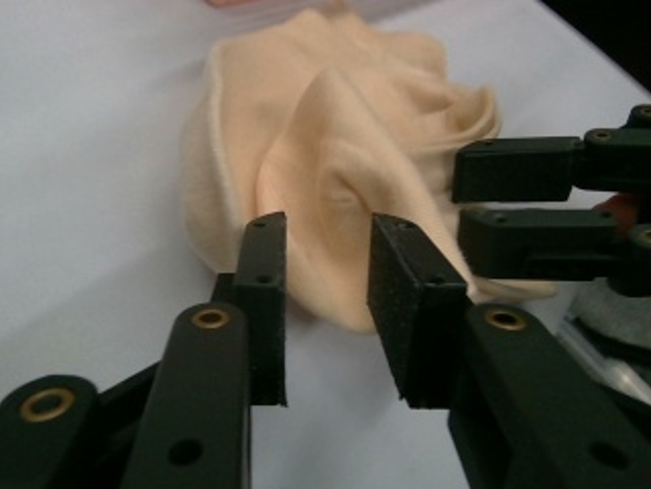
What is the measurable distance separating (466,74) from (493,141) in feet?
0.35

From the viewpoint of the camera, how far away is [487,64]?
272 mm

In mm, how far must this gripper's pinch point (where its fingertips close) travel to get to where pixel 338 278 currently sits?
11

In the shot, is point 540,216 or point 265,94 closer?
point 540,216

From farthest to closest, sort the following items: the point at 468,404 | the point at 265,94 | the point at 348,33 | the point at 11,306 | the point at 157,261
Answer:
the point at 348,33
the point at 265,94
the point at 157,261
the point at 11,306
the point at 468,404

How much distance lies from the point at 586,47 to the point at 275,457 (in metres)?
0.40

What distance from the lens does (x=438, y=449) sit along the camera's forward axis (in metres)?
0.13

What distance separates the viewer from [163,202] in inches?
4.97

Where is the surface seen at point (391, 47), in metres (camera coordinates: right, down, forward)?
(0.031, -0.094, 0.215)

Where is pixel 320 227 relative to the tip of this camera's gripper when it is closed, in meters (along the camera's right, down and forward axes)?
(-0.001, -0.012, 0.015)

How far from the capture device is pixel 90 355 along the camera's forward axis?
99 millimetres

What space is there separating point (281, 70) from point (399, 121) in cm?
5.3

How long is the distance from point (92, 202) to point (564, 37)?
376mm

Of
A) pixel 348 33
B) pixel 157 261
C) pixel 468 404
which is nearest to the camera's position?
pixel 468 404

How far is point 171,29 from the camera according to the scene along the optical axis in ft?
0.55

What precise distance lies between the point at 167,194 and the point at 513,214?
0.324 ft

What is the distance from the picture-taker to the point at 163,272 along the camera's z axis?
11.8 centimetres

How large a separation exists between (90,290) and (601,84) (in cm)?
37.0

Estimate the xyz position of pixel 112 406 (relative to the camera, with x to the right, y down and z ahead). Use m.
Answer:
(-0.030, 0.023, 0.060)

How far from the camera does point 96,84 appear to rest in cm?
13.9

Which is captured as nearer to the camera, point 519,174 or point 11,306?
point 11,306

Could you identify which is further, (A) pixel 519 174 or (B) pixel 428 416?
(A) pixel 519 174

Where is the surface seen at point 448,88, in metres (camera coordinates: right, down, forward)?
(0.054, -0.070, 0.203)

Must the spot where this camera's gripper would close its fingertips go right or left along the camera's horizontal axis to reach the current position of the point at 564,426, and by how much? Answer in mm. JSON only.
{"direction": "right", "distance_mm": 27}

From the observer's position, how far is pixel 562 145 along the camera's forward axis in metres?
0.15

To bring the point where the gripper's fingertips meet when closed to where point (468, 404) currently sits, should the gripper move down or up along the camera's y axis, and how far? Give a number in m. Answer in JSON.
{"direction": "down", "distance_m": 0.017}

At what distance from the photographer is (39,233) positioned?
10.7 cm
